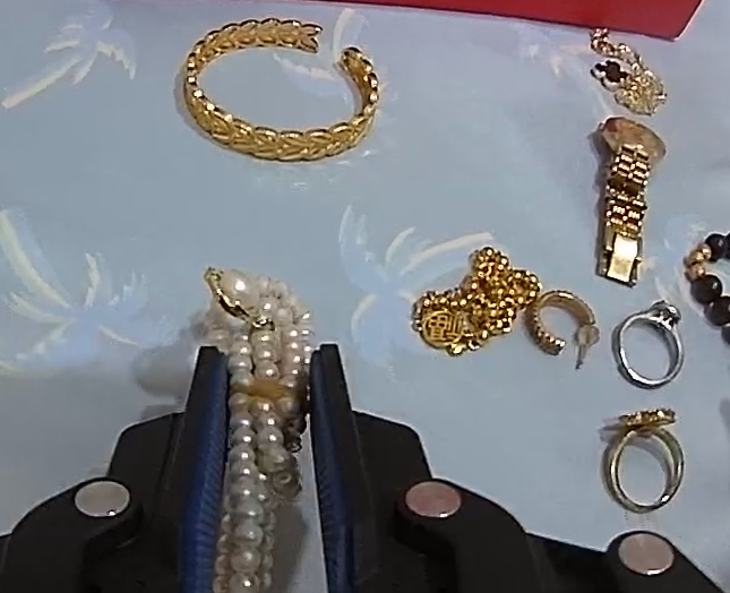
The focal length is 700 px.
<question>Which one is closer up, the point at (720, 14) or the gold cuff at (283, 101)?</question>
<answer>That would be the gold cuff at (283, 101).</answer>
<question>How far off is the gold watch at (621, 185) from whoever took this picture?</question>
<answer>Looks like 201 mm.</answer>
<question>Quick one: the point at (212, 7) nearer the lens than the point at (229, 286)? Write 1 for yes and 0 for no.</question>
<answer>0</answer>
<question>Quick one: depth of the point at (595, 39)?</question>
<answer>About 251 mm from the camera.</answer>
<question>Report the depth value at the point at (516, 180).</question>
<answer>That's 201 mm.</answer>
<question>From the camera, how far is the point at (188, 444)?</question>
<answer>The point at (188, 444) sits about 96 mm away.</answer>
